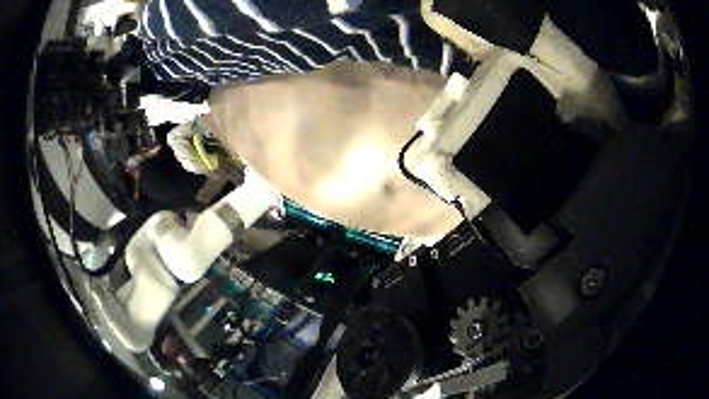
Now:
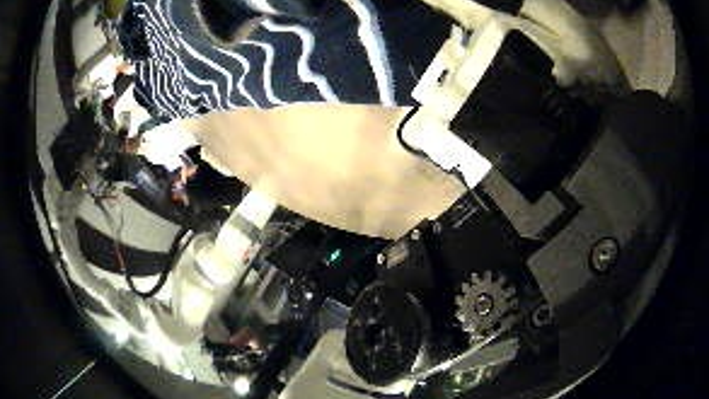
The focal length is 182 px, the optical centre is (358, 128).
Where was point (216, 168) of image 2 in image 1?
[177, 156]
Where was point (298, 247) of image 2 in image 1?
[282, 259]
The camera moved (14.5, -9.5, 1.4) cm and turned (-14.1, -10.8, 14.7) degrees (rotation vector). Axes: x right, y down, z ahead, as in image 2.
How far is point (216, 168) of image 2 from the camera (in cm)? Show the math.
Match in image 1: (177, 156)
Lens distortion: too large to triangulate
Depth by eye ~ 130.4 cm
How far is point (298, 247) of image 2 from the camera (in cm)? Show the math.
Match in image 1: (282, 259)
Lens distortion: too large to triangulate
Depth by eye ~ 47.2 cm
